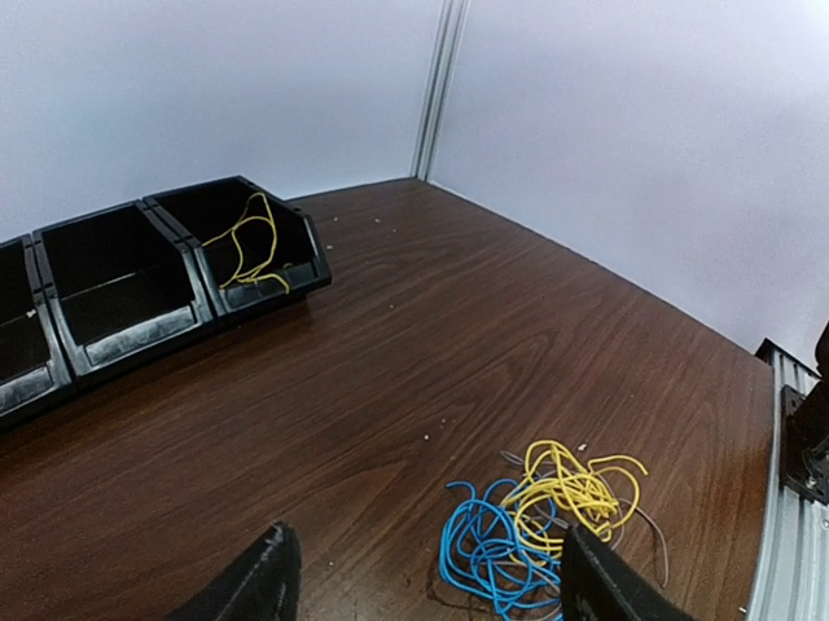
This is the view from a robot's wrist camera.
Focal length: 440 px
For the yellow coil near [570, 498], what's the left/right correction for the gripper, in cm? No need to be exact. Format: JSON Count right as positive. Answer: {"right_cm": 9}
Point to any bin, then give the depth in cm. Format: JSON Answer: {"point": [130, 304], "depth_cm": 35}
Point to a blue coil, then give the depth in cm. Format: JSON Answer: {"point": [499, 550], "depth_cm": 23}
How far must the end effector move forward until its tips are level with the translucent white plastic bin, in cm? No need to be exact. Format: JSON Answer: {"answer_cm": null}
